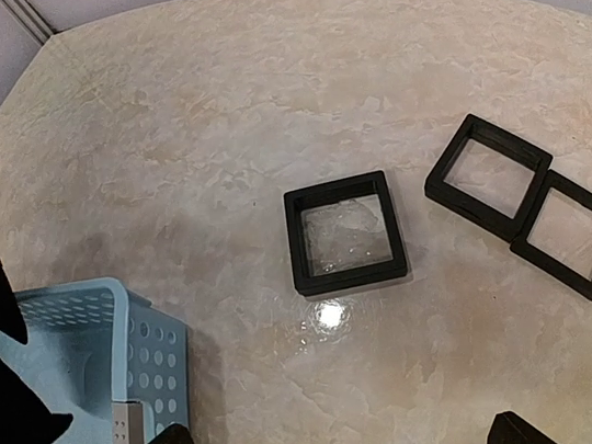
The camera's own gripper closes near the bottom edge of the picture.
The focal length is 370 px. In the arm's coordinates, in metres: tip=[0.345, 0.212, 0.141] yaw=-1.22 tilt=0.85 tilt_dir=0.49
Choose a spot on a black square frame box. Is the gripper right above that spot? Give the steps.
Black square frame box: pixel (368, 183)
Going straight down, the gripper lands at: (370, 418)
Offset right in the picture ≈ 0.007 m
Offset up in the picture ≈ 0.148 m
Picture right, in the arm's axes = (cos(yaw), sin(yaw)) = (cos(-1.22), sin(-1.22)) = (0.344, -0.939)
Picture up, in the arm's axes = (-sin(yaw), cos(yaw)) = (0.939, 0.344)
Move = offset right × picture right + offset up × picture up = 0.007 × (0.344, -0.939) + 0.148 × (0.939, 0.344) = (0.141, 0.044) m
New position = tip + move = (0.345, 0.212) + (0.141, 0.044) = (0.486, 0.256) m
Distance to move = √(0.141² + 0.044²) = 0.148 m
Lined up (within 0.02 m)? 0.148 ≥ 0.02, so no
